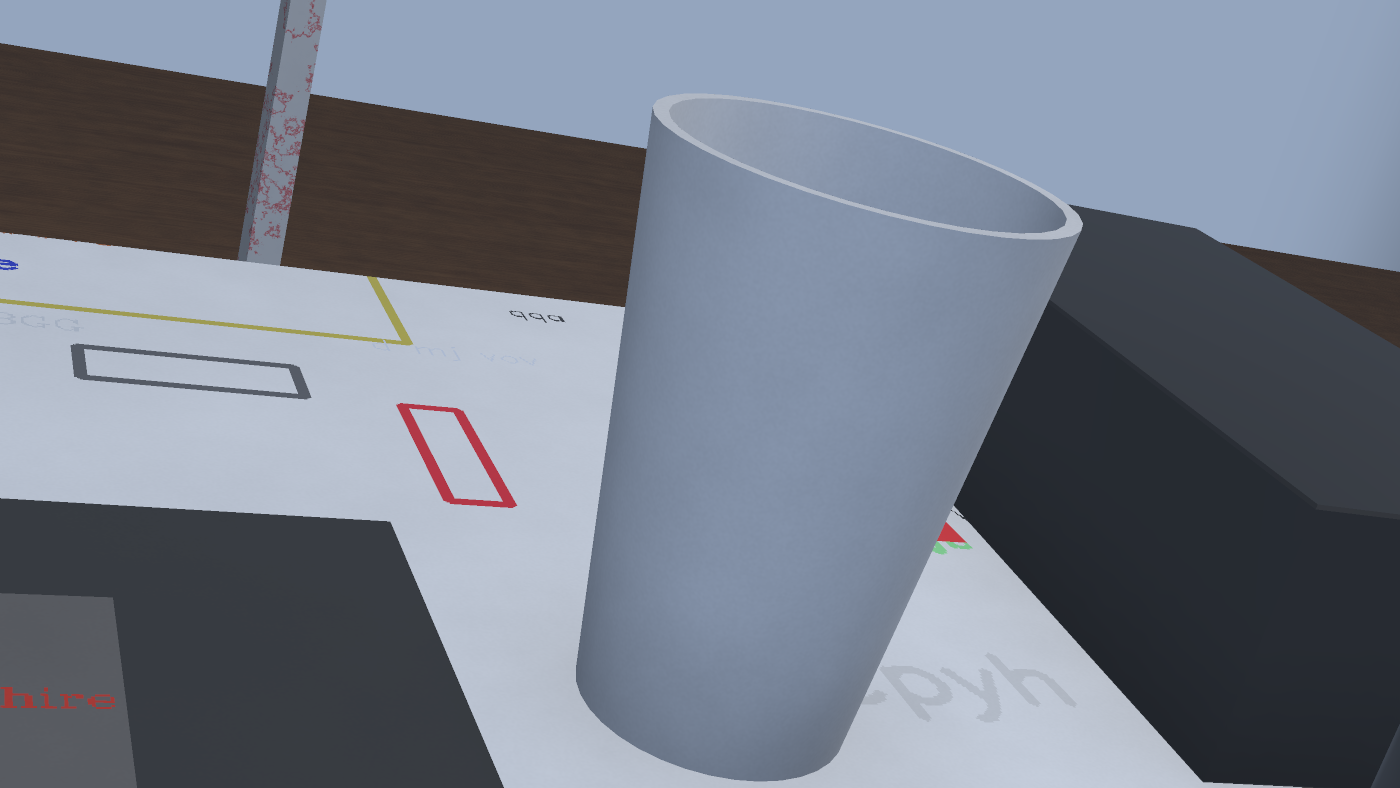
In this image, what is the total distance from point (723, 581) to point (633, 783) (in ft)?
0.138

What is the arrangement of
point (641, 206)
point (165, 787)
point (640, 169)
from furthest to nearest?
point (640, 169) > point (641, 206) > point (165, 787)

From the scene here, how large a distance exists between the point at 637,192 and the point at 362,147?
0.735 meters

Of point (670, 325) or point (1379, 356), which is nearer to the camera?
point (670, 325)

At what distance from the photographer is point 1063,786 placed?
1.156 ft

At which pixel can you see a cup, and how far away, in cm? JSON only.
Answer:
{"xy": [793, 418], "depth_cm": 29.0}

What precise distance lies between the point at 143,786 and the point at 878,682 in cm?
16.1

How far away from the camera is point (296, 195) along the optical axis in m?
3.755

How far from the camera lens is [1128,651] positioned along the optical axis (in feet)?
1.306

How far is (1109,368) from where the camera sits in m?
0.419

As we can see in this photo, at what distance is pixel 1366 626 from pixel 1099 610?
0.216ft

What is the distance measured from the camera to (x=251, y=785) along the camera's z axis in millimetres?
285

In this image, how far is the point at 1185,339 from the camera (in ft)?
1.465

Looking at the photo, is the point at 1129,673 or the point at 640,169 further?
the point at 640,169

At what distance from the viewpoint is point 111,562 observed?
13.38 inches

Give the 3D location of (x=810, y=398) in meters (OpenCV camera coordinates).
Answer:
(0.019, 0.001, 0.288)

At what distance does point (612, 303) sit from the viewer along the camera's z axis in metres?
3.608

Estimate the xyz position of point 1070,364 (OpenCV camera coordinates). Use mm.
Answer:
(94, -7, 435)
